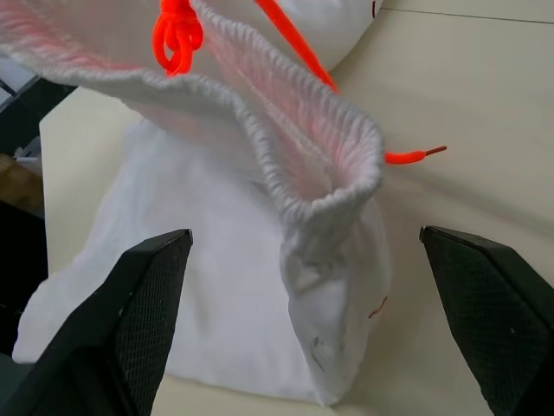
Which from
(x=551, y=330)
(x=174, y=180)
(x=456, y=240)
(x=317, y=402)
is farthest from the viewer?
(x=174, y=180)

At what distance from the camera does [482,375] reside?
0.074 meters

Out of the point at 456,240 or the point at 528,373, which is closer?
the point at 528,373

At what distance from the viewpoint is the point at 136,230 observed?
0.258m

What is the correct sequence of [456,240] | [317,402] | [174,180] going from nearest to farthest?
[456,240] → [317,402] → [174,180]

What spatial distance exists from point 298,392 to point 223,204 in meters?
0.122

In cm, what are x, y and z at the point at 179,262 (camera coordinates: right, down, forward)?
(-2.6, 1.4, 9.2)

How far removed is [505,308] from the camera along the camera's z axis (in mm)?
66

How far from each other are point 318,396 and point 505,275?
0.303 ft

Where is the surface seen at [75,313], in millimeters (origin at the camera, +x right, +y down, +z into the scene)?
(-36, 19, 61)

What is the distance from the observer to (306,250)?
0.074m

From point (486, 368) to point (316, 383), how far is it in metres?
0.059

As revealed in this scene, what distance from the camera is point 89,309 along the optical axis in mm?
62

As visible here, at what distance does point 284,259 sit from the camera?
0.254 ft

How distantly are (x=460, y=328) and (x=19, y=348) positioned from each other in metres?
0.276

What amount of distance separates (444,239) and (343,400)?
0.079m

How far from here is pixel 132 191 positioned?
29.0 cm

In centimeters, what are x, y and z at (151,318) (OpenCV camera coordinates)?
(-2.5, 2.3, 7.0)

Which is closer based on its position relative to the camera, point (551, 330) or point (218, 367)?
point (551, 330)

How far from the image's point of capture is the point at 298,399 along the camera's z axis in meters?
0.140

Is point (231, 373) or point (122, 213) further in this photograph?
point (122, 213)

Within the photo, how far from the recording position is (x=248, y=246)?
19.8 centimetres
